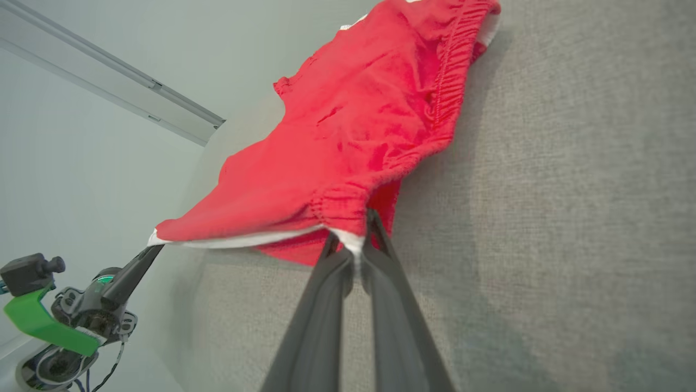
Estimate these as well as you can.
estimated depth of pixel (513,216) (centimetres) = 12.1
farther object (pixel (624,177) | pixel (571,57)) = pixel (571,57)
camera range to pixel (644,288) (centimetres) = 8.6
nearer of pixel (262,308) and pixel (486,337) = pixel (486,337)
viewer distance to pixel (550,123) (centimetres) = 12.5
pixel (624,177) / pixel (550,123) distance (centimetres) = 3.9
